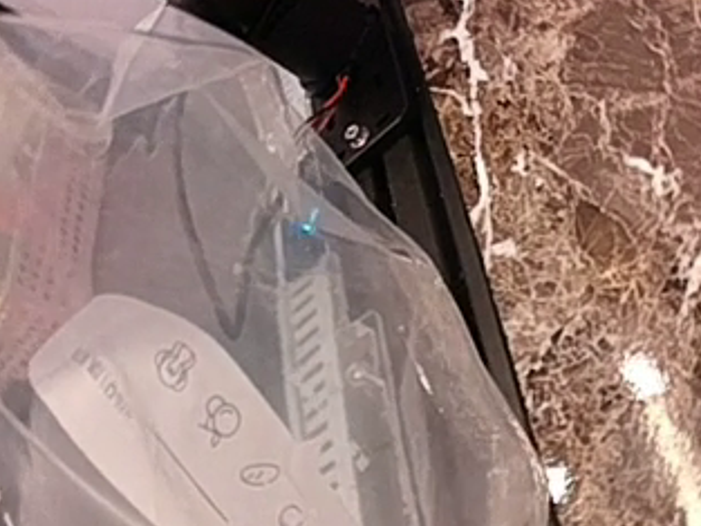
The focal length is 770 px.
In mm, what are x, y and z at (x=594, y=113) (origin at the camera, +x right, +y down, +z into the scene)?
(103, -64, 311)

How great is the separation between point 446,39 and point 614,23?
0.381ft

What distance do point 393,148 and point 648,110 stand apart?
0.504ft

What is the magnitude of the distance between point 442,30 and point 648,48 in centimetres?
14.8

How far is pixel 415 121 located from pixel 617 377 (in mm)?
197

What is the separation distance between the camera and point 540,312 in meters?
0.29

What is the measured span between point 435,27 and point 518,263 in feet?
0.60

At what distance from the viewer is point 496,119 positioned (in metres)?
0.36

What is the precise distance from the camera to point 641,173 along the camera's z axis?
11.04 inches

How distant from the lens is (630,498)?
0.23 metres

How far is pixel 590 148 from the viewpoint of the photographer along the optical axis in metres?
0.30

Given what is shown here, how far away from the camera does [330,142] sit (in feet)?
1.48

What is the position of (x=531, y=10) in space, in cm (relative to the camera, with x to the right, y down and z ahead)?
(9.2, -13.0, 37.2)

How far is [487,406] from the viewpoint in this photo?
0.953 feet

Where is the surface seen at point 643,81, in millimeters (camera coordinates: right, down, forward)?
(121, -76, 297)

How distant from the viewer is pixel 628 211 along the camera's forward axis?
279 mm

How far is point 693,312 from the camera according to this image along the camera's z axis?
241mm
